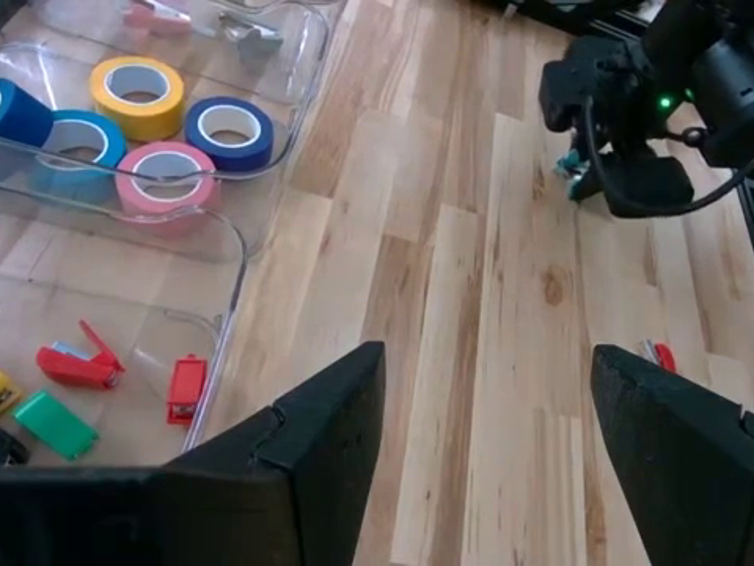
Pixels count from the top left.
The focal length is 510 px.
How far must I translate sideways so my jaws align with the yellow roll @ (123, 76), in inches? 9.9 to the left
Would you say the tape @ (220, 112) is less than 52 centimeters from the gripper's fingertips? Yes.
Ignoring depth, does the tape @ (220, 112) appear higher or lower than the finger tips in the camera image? Higher.
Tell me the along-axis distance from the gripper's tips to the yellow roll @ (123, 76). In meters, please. 0.308
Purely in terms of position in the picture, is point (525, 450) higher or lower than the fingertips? Lower.
